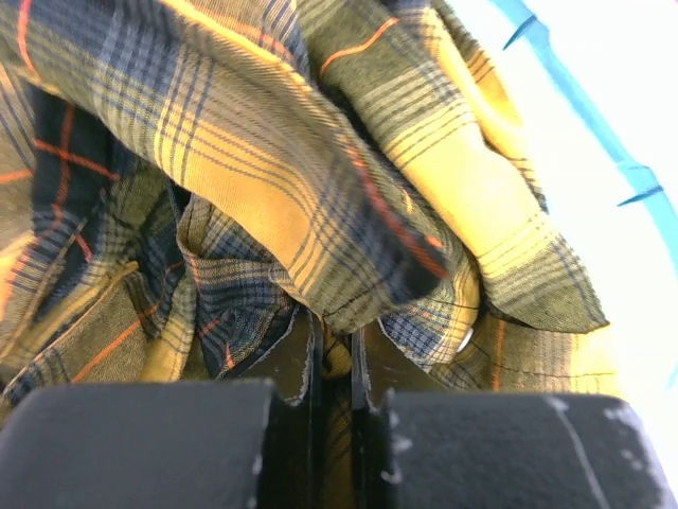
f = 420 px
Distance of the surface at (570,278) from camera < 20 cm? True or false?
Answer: true
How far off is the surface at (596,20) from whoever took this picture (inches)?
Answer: 7.6 in
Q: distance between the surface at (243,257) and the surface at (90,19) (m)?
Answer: 0.068 m
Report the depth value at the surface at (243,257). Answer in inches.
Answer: 5.0 in
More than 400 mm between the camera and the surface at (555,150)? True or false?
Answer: false
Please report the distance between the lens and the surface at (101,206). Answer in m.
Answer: 0.130 m
